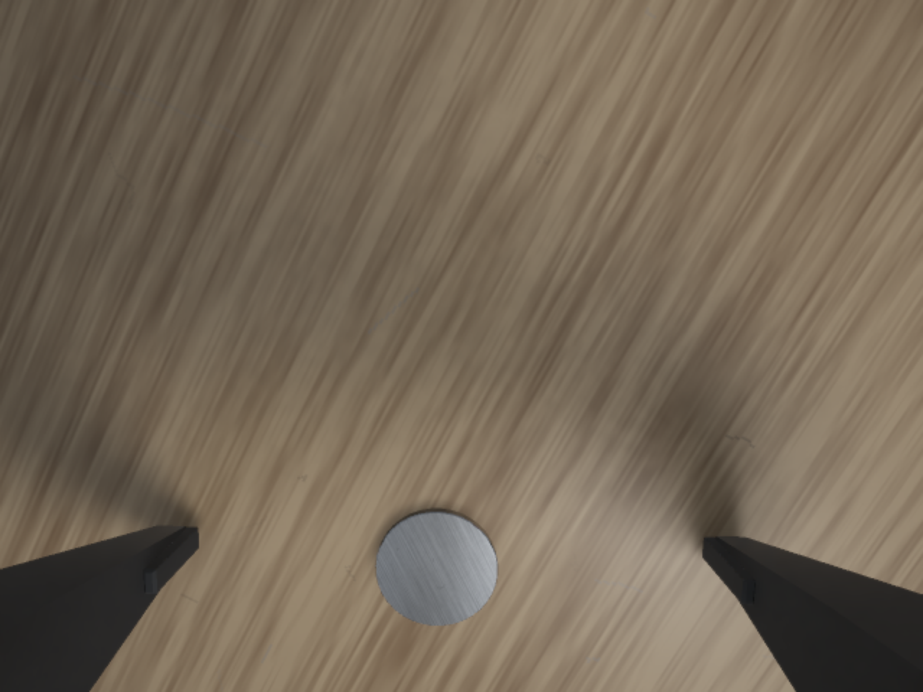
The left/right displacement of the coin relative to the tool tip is 0.3 cm left.
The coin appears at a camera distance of 11.1 cm.
